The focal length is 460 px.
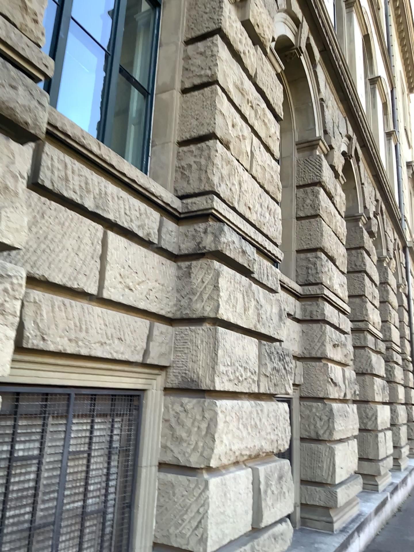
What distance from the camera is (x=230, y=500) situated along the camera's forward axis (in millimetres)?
3352

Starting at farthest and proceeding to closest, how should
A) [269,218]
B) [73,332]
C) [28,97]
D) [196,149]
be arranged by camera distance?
[269,218], [196,149], [73,332], [28,97]

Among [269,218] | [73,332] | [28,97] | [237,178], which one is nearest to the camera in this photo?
[28,97]

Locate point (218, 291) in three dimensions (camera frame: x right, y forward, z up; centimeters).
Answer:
(9, 345, -16)

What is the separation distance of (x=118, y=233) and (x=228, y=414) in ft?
5.06

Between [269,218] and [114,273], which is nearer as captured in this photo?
[114,273]

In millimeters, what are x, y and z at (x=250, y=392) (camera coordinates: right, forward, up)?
(345, 3598, -959)

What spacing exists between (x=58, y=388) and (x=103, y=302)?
0.57 metres

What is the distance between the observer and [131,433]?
3.16 meters

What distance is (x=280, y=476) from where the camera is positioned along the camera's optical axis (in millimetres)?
4031

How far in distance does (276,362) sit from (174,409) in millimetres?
1320

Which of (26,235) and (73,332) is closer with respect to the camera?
(26,235)

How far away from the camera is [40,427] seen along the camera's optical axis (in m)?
2.61

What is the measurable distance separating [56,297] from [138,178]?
1111mm

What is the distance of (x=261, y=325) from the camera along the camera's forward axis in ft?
13.3

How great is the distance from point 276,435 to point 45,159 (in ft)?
9.77

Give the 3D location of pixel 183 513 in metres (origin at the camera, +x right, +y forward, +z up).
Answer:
(-0.15, 3.02, -1.60)

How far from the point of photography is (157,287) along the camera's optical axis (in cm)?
333

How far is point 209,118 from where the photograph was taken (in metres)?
3.80

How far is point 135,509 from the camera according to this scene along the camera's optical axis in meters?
3.08

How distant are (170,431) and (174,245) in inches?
53.1

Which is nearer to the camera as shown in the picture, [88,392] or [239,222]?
[88,392]

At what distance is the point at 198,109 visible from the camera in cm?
385
